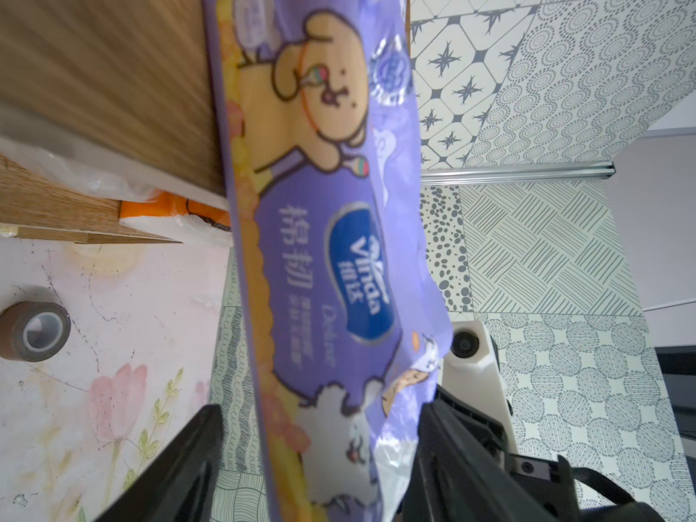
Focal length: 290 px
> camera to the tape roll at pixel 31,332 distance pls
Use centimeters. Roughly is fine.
27 cm
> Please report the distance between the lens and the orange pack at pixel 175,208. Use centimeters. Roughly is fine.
20 cm
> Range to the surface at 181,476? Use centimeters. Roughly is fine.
6 cm
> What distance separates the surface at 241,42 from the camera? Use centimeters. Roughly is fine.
7 cm
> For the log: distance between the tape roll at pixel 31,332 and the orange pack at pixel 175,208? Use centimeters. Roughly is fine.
23 cm
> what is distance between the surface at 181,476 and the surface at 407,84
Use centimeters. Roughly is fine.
12 cm
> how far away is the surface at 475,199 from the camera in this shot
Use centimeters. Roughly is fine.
80 cm
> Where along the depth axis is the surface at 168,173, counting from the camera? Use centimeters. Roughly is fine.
6 cm
